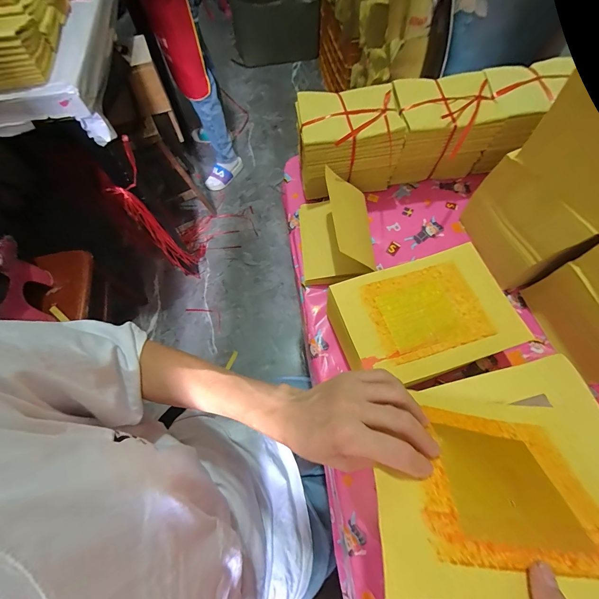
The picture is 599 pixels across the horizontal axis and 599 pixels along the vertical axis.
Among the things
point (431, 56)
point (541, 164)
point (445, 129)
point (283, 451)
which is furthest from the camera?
point (431, 56)

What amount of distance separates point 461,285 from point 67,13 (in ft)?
3.956

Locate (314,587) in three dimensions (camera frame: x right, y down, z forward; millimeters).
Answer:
(24, 468, 493)

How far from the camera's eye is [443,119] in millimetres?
478

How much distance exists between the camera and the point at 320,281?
50.9 cm

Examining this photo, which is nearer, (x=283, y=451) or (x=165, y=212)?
(x=283, y=451)

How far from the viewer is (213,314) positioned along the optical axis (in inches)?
52.05

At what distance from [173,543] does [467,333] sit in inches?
15.66

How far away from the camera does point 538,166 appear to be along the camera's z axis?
1.311 feet

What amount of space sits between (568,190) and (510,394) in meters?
0.268

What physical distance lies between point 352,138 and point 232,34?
6.920 ft

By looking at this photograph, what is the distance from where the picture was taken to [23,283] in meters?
0.815

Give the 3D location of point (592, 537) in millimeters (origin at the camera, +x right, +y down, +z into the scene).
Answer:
(221, 180, 229)

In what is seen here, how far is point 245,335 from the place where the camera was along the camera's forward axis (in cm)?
127.5

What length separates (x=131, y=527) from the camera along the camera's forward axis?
0.204 m

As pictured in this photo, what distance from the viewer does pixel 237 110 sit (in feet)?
5.541

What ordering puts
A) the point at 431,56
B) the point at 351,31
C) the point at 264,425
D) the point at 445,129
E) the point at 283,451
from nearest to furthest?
the point at 264,425 < the point at 445,129 < the point at 283,451 < the point at 431,56 < the point at 351,31

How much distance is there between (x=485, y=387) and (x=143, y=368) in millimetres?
380

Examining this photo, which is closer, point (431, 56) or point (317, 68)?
point (431, 56)

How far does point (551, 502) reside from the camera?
0.245m

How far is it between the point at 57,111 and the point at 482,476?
3.234 ft

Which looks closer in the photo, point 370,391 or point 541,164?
point 370,391

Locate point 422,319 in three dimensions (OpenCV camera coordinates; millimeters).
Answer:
(171, 28, 421)
